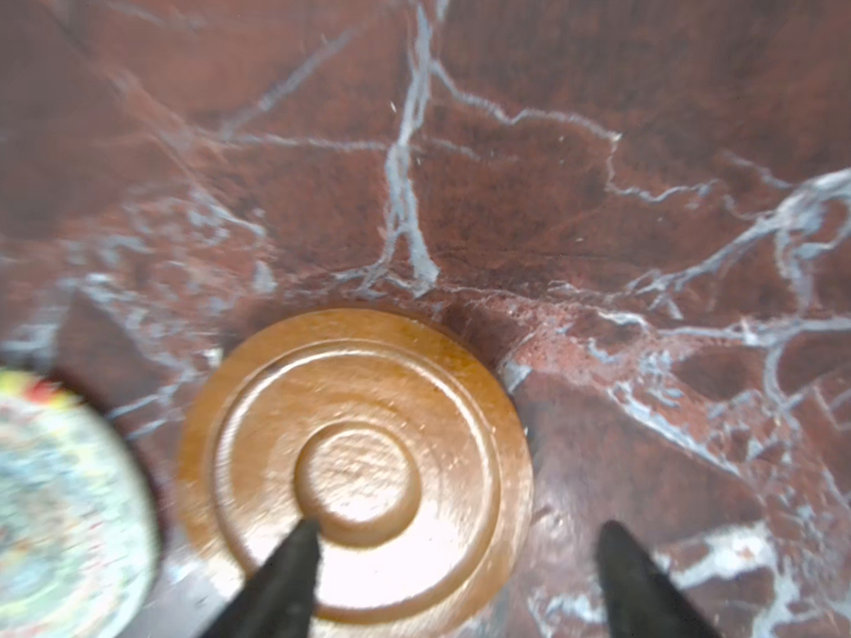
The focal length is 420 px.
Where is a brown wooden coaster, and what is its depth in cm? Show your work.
Pixel: (353, 424)
Edges: (201, 390), (515, 560)
Size in the image = sqrt((515 - 201)^2 + (560 - 390)^2) = 357 px
True size: about 11.0 cm
Distance = focal length * true size / size in the image = 420 * 11.0 / 357 = 12.9 cm
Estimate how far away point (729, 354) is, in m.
0.137
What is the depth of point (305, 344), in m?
0.123
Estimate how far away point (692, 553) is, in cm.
14.8
